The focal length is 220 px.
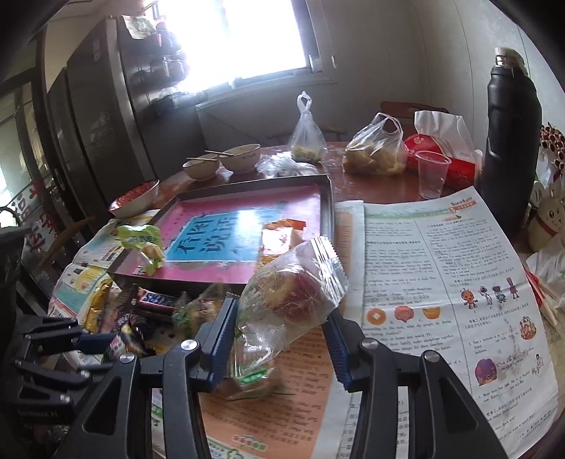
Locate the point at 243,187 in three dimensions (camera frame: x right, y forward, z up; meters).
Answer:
(-0.066, 0.376, 0.106)

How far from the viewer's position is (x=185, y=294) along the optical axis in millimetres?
191

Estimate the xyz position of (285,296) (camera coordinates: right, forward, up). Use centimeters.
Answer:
(0.2, 9.7, -2.3)

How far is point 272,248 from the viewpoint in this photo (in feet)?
0.717

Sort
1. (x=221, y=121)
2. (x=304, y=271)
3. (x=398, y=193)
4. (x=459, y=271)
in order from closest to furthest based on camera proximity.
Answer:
(x=304, y=271) < (x=459, y=271) < (x=398, y=193) < (x=221, y=121)

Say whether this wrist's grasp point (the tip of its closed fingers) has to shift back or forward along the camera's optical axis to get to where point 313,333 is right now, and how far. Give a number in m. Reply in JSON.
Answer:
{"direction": "forward", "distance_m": 0.047}

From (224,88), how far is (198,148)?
1.494 feet

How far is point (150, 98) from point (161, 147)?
0.292m

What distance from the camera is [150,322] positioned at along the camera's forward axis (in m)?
0.189

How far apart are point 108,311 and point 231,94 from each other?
1390mm

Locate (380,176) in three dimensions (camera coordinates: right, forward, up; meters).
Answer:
(0.206, 0.398, 0.146)

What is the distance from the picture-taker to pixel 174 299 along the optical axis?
0.672 feet

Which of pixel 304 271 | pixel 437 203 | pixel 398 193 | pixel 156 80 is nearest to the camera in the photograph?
pixel 304 271

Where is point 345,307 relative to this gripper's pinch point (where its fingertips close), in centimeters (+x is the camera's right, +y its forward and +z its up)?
(6.0, 6.1, -2.0)

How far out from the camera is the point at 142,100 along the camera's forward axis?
72.0cm

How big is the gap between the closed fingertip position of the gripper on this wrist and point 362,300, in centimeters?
10.0

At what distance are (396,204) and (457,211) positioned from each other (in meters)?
0.104

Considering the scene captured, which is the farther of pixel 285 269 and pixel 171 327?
pixel 171 327

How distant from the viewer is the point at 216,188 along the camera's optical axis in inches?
15.20

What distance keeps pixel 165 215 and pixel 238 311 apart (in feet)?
1.118

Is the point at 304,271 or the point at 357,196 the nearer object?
the point at 304,271

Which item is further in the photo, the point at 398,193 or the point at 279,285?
the point at 398,193

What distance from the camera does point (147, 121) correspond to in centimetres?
79.7

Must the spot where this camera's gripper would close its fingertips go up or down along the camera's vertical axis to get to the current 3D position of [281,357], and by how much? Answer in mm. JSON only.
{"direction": "down", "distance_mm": 56}

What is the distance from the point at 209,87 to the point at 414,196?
144.3cm

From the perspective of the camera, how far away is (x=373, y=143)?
15.22 inches

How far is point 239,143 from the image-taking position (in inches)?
52.35
